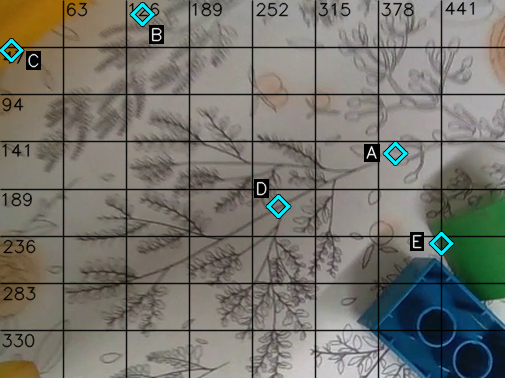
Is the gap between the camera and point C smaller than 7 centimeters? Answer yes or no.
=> No
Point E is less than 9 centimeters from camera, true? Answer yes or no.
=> No
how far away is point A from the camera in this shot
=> Approximately 17.8 centimeters
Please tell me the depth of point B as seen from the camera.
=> Approximately 18.4 centimeters
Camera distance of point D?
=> Approximately 17.4 centimeters
